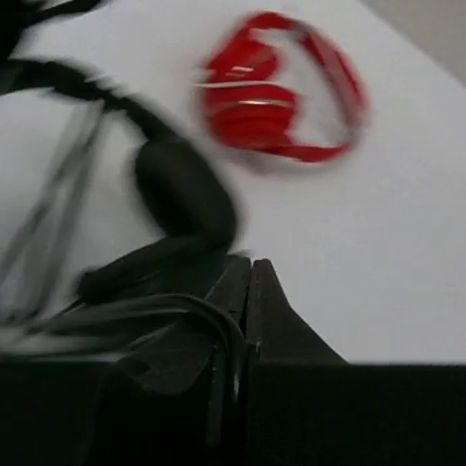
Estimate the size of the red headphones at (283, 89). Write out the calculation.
True span: about 19.1 cm
Edge pixels: (205, 63), (364, 116)
Apparent span = sqrt((364 - 205)^2 + (116 - 63)^2) = 168 px
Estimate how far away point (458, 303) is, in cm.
57.3
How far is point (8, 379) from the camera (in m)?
0.033
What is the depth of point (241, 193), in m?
0.516
